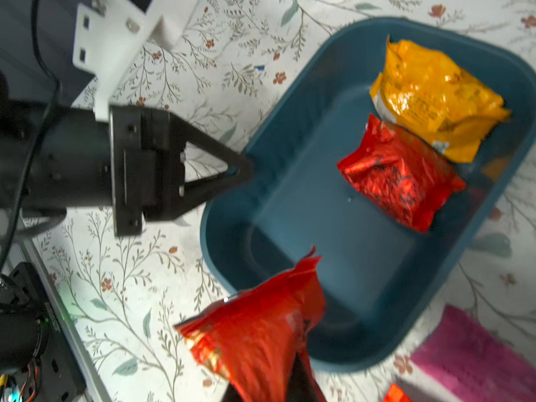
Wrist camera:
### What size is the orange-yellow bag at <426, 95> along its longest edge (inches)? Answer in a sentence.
Physically, the orange-yellow bag at <426, 95> is about 3.7 in in length.

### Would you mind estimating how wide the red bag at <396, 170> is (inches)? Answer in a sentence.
To grasp the red bag at <396, 170>, the gripper must open about 3.1 in.

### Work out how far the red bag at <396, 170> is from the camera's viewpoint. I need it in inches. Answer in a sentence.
In this image, the depth of the red bag at <396, 170> is roughly 7.9 in.

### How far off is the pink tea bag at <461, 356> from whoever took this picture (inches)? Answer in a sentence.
In camera coordinates, the pink tea bag at <461, 356> has a depth of 6.8 in.

